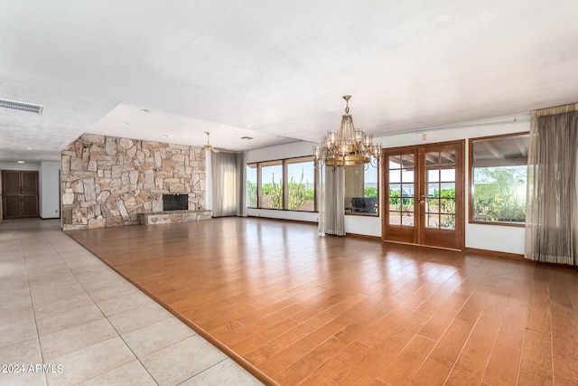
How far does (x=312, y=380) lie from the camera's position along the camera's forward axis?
1.73 metres

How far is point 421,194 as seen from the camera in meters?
5.90

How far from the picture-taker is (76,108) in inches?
170

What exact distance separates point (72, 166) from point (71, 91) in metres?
5.72

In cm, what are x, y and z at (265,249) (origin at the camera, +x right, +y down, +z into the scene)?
(-48, 113, 538)

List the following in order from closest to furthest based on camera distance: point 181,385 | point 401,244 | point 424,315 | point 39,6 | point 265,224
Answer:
point 181,385 < point 39,6 < point 424,315 < point 401,244 < point 265,224

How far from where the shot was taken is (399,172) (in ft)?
20.5

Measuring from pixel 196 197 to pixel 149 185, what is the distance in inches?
71.2

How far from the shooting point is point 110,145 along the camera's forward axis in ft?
28.6

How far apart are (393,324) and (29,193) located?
16.6 m

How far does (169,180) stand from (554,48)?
1022 cm

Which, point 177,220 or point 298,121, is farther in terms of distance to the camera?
point 177,220

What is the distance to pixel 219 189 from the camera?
1148 centimetres

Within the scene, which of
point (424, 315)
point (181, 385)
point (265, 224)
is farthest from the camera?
point (265, 224)

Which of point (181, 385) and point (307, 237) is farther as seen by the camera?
point (307, 237)

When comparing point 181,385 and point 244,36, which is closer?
point 181,385

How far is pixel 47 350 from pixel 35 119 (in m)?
4.80

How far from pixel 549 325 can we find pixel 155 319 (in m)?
3.61

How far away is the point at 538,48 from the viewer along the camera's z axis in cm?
260

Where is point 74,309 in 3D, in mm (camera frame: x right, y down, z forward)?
(-2196, 1193, 2770)

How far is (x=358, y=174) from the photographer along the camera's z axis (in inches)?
282

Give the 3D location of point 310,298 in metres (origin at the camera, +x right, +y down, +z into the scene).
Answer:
(0.24, 1.18, 3.02)

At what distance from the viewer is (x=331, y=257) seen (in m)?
4.86
